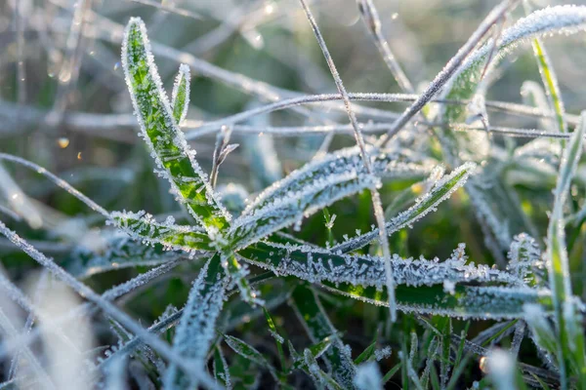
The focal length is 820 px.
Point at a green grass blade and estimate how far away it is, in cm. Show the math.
Location: (456, 301)
Edges: (321, 284), (552, 305)
Apparent size = √((552 - 321)² + (305 - 284)²) = 232 px
True size ≈ 4.7 cm
Distance from the camera = focal length × true size / apparent size = 820 × 4.7 / 232 = 16.6 cm
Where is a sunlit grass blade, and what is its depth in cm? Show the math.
Location: (367, 267)
Edges: (238, 253), (522, 281)
Apparent size = √((522 - 238)² + (281 - 253)²) = 285 px
True size ≈ 6.0 cm
Distance from the camera = focal length × true size / apparent size = 820 × 6.0 / 285 = 17.3 cm
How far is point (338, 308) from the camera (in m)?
0.21
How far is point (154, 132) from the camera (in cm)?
17.5
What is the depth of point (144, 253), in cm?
19.9
